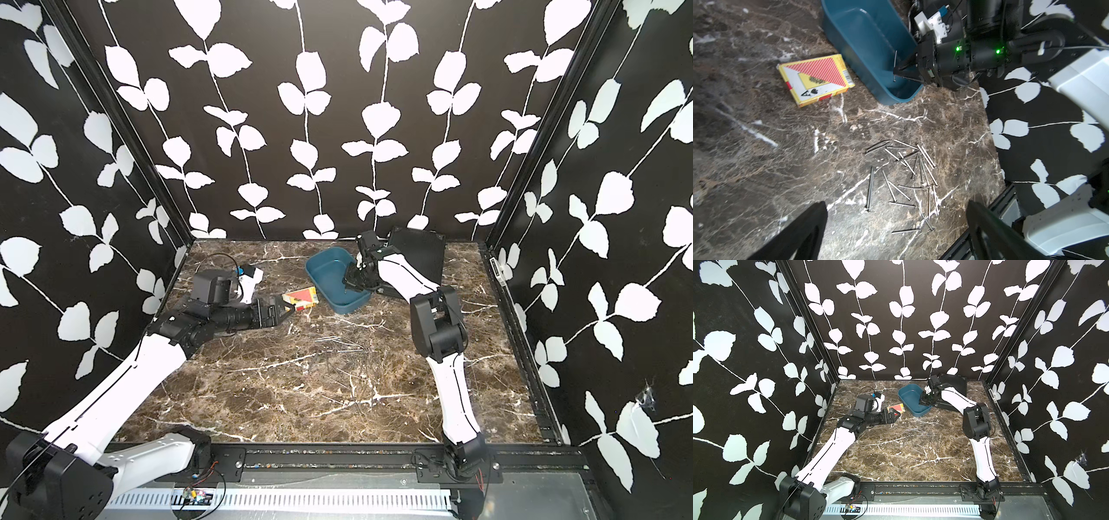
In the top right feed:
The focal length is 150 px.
Looking at the image, how far left or right of the fingertips is the nails @ (x=910, y=168)? (in centimeters)

3cm right, roughly.

How far does the arm still need to advance before the fingertips are even with the nails @ (x=910, y=168)? (in centimeters)

It's 21cm.

